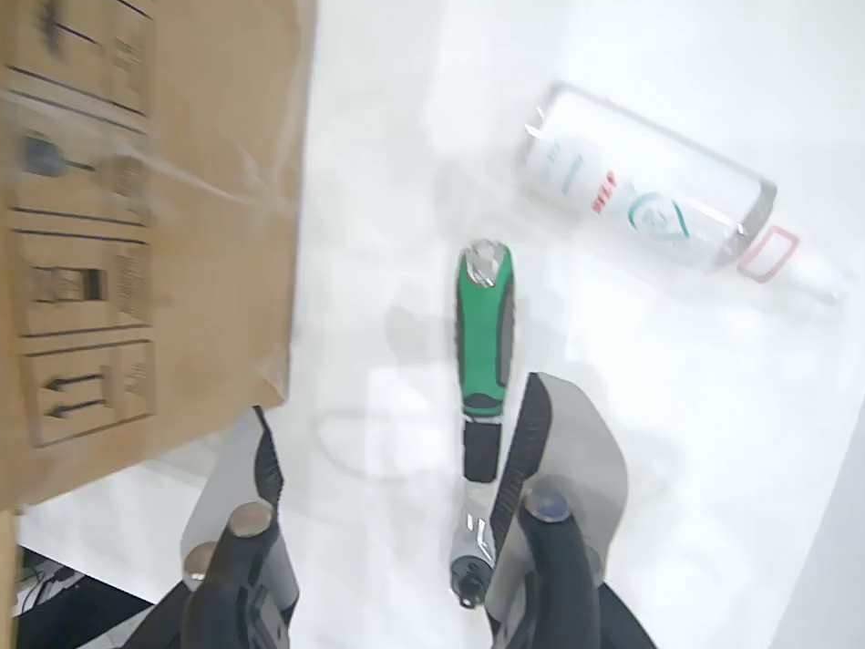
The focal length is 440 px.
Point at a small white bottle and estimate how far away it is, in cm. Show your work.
Location: (611, 167)
Edges: (664, 254), (713, 152)
Span in the image = sqrt((713 - 664)^2 + (254 - 152)^2) = 113 px
True span: about 4.2 cm
Depth = focal length * true span / span in the image = 440 * 4.2 / 113 = 16.4 cm
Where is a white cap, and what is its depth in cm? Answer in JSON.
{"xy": [781, 257], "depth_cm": 15.8}
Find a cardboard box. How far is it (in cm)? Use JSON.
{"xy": [72, 97], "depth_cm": 12.3}
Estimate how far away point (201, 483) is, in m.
0.345
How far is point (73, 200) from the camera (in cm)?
13.3
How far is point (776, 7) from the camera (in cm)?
16.0
